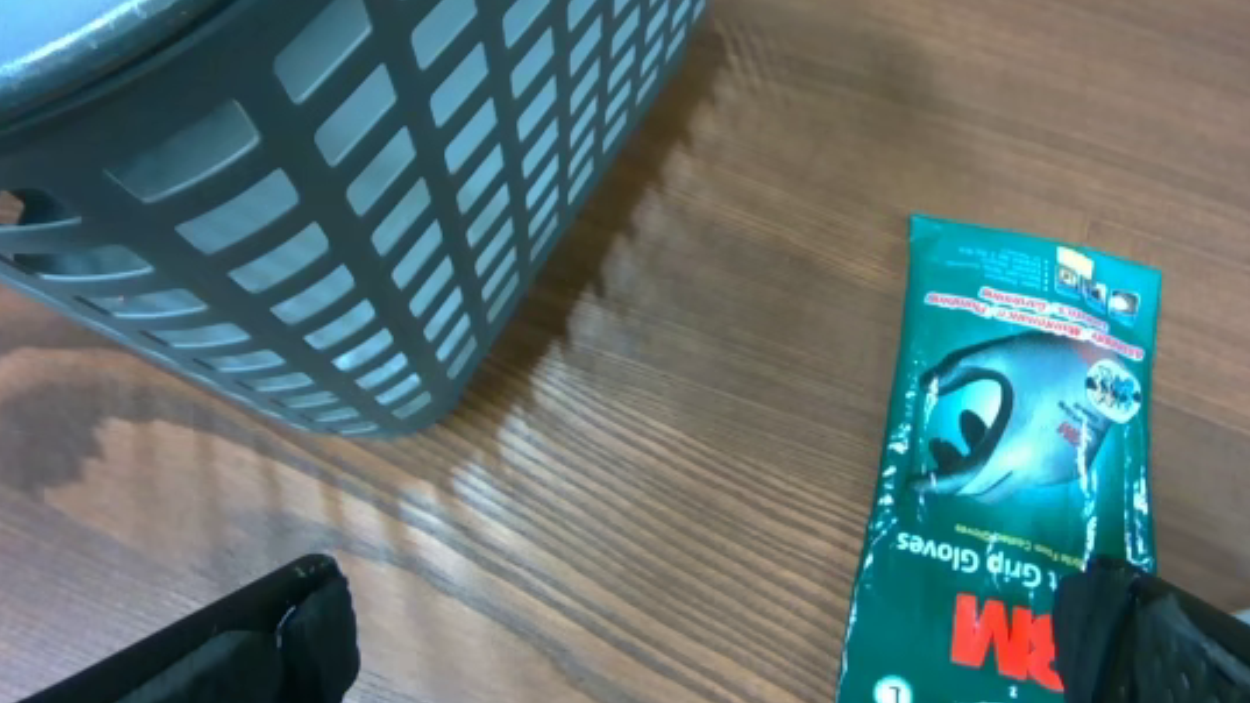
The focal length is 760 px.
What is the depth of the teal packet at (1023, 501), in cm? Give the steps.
Physical size: about 12.8 cm
Endpoints: (879, 479), (1151, 522)
Size in pixels = sqrt((1151 - 879)^2 + (522 - 479)^2) = 275 px
Depth = focal length * physical size / size in pixels = 760 * 12.8 / 275 = 35.4 cm
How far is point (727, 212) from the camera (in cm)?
43.3
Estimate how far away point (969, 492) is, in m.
0.352
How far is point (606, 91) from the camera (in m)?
0.337
